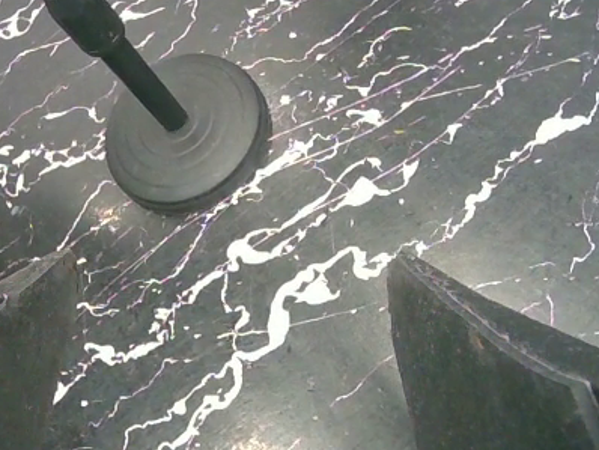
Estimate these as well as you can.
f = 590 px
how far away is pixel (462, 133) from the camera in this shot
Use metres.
0.340 metres
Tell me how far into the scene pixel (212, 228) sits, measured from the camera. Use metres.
0.354 metres
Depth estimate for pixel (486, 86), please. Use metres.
0.346 metres
